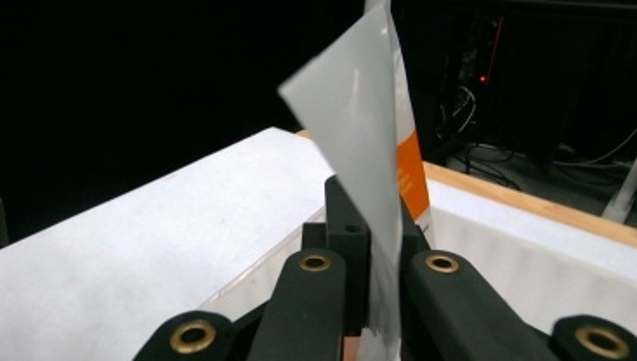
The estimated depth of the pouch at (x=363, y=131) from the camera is 6.8 cm.
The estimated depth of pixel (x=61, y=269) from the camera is 29.9 cm.
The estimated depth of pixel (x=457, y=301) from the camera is 6.1 cm.
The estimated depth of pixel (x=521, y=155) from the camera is 176.0 cm.
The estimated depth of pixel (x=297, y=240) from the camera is 18.4 cm.
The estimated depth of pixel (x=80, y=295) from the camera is 27.5 cm.
